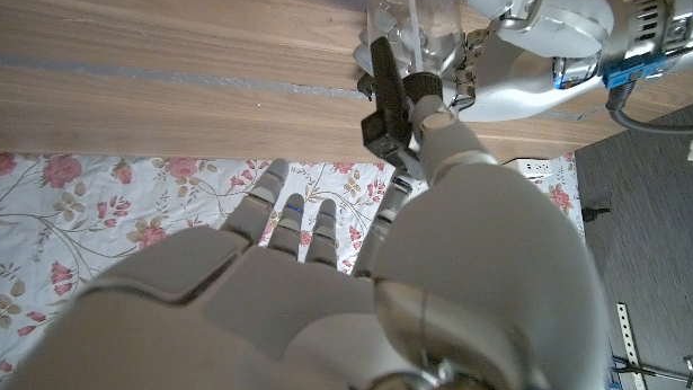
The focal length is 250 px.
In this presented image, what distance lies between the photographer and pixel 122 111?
388 millimetres

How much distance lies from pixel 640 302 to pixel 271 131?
7.142 ft

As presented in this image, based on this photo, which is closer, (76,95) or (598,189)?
(76,95)

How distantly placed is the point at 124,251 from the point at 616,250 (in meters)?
2.34

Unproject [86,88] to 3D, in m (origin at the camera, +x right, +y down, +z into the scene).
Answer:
(-0.345, -0.130, 0.340)

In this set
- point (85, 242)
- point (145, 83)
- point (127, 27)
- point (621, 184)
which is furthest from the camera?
point (621, 184)

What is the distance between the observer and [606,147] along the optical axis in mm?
1616

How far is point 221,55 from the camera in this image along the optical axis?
0.31 m

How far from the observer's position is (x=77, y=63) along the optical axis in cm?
30.3

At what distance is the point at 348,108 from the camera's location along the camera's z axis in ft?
1.44

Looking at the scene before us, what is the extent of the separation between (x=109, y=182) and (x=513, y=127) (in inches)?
34.09

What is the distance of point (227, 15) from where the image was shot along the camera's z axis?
26.6 cm

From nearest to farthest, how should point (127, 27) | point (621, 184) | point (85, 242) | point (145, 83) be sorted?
point (127, 27)
point (145, 83)
point (85, 242)
point (621, 184)

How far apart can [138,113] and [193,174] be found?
7.22 inches

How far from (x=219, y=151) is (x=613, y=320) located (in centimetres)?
227.0

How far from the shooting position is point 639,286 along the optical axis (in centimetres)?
143.1

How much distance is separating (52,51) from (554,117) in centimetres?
80.9

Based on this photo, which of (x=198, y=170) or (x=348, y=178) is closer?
(x=198, y=170)

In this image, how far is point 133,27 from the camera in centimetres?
26.9

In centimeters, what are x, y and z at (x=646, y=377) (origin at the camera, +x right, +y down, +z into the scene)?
(169.6, 95.3, 137.8)

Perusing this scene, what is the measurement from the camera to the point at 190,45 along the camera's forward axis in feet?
0.97

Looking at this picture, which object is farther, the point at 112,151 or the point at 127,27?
the point at 112,151

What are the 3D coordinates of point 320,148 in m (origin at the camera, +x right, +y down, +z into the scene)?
(-0.058, -0.096, 0.568)
